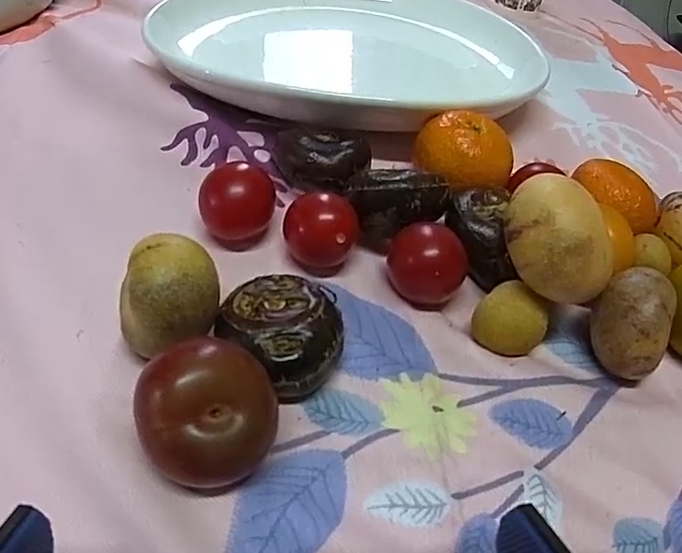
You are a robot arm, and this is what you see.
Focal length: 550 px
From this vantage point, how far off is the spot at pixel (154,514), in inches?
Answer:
5.2
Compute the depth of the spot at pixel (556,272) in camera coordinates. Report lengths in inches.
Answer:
6.5
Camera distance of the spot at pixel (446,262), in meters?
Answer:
0.188
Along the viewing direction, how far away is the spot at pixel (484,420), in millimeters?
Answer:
168
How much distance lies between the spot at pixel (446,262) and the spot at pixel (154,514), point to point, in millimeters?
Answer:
125
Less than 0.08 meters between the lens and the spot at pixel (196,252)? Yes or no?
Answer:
no
